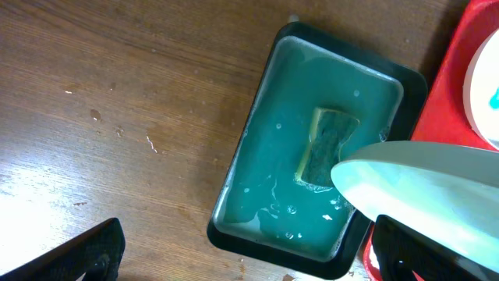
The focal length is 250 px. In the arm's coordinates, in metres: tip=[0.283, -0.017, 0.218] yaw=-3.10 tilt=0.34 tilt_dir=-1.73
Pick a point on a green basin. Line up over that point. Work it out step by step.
Green basin: pixel (257, 133)
Going straight down, the gripper lands at: (236, 146)
Error right in the picture ≈ 0.026 m
Error up in the picture ≈ 0.017 m
Picture right, in the arm's axes = (cos(yaw), sin(yaw)) = (cos(-3.10), sin(-3.10)) = (-0.999, -0.042)
Picture up, in the arm's axes = (-sin(yaw), cos(yaw)) = (0.042, -0.999)
Move = error right × picture right + error up × picture up = 0.026 × (-0.999, -0.042) + 0.017 × (0.042, -0.999) = (-0.025, -0.018) m
Target = tip + move = (0.283, -0.017) + (-0.025, -0.018) = (0.258, -0.035) m
Length of the move = √((-0.025)² + (-0.018)²) = 0.031 m
Lined up already (within 0.02 m)? 0.031 ≥ 0.02, so no
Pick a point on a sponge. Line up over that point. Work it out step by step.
Sponge: pixel (326, 148)
Going straight down, the gripper lands at: (236, 146)
Error right in the picture ≈ 0.109 m
Error up in the picture ≈ 0.000 m
Picture right, in the arm's axes = (cos(yaw), sin(yaw)) = (cos(-3.10), sin(-3.10)) = (-0.999, -0.042)
Picture up, in the arm's axes = (-sin(yaw), cos(yaw)) = (0.042, -0.999)
Move = error right × picture right + error up × picture up = 0.109 × (-0.999, -0.042) + 0.000 × (0.042, -0.999) = (-0.109, -0.005) m
Target = tip + move = (0.283, -0.017) + (-0.109, -0.005) = (0.174, -0.022) m
Length of the move = √((-0.109)² + (-0.005)²) = 0.109 m
Lined up already (within 0.02 m)? 0.109 ≥ 0.02, so no
